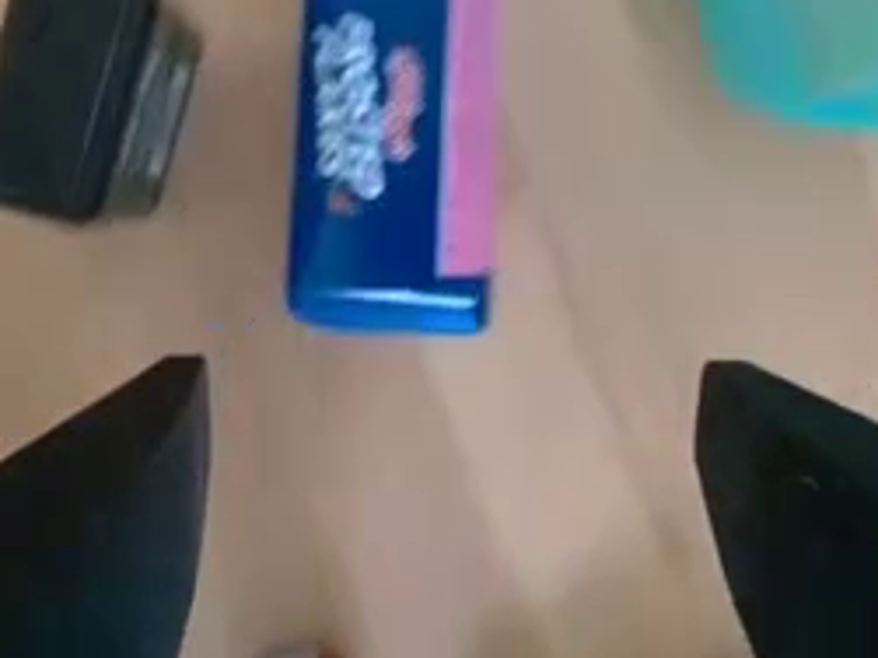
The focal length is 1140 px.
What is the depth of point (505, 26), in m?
0.331
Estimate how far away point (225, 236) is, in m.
0.331
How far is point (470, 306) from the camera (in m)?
0.206
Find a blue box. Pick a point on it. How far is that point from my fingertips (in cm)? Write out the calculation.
Where the fingertips would meet: pixel (469, 410), depth ~ 10.9 cm
Blue box: pixel (390, 246), depth ~ 20.3 cm
Ahead = object depth - fingertip depth = 20.3 - 10.9 = 9.4 cm
Right of the fingertips ~ -0.5 cm
Down from the fingertips ~ -1.3 cm
Distance = sqrt(ahead**2 + right**2 + down**2) = sqrt(9.4**2 + (-0.5)**2 + (-1.3)**2) = 9.5 cm
